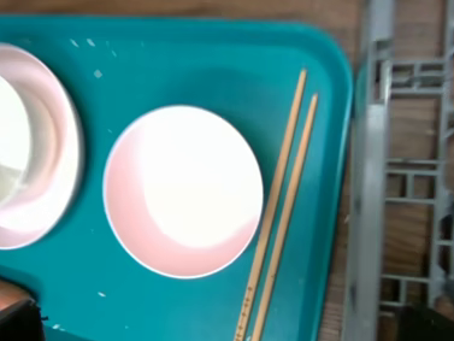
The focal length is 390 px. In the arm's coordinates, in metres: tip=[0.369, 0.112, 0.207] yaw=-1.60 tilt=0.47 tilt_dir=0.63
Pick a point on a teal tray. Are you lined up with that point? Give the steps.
Teal tray: pixel (147, 333)
Going straight down, the gripper lands at: (302, 208)
Offset right in the image ≈ -0.131 m
Offset up in the image ≈ -0.116 m
Image right, in the arm's axes = (cos(yaw), sin(yaw)) = (cos(-1.60), sin(-1.60)) = (-0.029, -1.000)
Image up, in the arm's axes = (-sin(yaw), cos(yaw)) = (1.000, -0.029)
Move = offset right · image right + offset up · image up = -0.131 · (-0.029, -1.000) + (-0.116) · (1.000, -0.029) = (-0.112, 0.134) m
Goal = tip + move = (0.369, 0.112) + (-0.112, 0.134) = (0.257, 0.246) m
Length of the move = √((-0.112)² + 0.134²) = 0.175 m
Lined up (within 0.02 m)? 0.175 ≥ 0.02, so no
